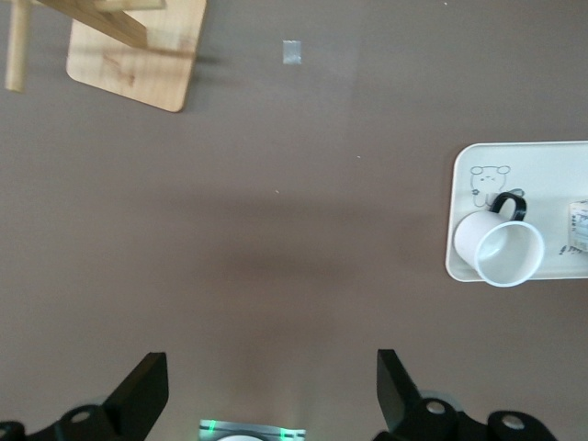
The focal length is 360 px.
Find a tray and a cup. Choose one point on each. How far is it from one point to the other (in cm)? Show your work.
Tray: pixel (546, 172), depth ~ 53.4 cm
Cup: pixel (501, 247), depth ~ 56.7 cm
Difference across the image ~ 12.7 cm
Depth difference = 56.7 - 53.4 = 3.3 cm
Total distance = sqrt(difference across the image**2 + depth difference**2) = sqrt(12.7**2 + 3.3**2) = 13.1 cm
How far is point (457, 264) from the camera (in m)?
0.57
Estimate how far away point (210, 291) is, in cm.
58.0
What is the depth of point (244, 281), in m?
0.57
